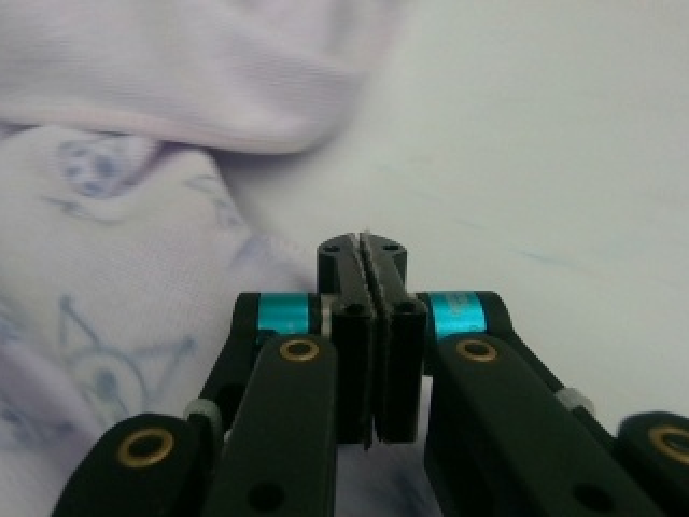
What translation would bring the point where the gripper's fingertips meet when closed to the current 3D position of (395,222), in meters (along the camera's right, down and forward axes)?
(0.017, -0.019, 0.055)

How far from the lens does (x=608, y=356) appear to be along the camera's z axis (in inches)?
5.49

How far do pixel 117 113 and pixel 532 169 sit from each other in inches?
5.87

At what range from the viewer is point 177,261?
126 mm

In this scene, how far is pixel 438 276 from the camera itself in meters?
0.156

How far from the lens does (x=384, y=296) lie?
0.086 m

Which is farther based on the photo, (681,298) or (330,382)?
(681,298)

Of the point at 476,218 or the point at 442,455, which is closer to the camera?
the point at 442,455

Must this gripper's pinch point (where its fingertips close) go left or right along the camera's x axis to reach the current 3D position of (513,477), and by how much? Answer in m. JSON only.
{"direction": "right", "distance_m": 0.018}

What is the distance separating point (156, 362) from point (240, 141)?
0.089 meters

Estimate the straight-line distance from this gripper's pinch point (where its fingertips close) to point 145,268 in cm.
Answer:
5.5

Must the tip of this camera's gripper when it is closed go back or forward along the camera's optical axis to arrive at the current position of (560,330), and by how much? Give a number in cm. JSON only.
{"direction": "forward", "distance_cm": 3.1}

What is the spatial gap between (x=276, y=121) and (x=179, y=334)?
9.1 cm

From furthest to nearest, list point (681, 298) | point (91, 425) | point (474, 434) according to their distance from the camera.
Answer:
point (681, 298) > point (91, 425) > point (474, 434)

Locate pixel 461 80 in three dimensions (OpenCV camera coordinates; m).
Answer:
(0.050, -0.077, 0.206)

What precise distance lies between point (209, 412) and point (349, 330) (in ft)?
0.087

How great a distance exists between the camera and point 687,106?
19.0 cm

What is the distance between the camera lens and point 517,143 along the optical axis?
0.606ft

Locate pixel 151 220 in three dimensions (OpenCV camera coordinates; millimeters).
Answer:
(-57, -11, 135)

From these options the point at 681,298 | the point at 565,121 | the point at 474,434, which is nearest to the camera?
the point at 474,434

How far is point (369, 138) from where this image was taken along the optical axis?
19.1 centimetres

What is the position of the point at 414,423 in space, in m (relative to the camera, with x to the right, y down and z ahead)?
(0.012, 0.029, 0.085)

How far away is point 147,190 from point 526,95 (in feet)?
0.506

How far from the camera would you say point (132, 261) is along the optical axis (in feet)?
0.403

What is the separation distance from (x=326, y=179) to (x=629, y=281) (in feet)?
0.350

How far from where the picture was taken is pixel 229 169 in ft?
0.613

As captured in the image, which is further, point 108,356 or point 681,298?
point 681,298
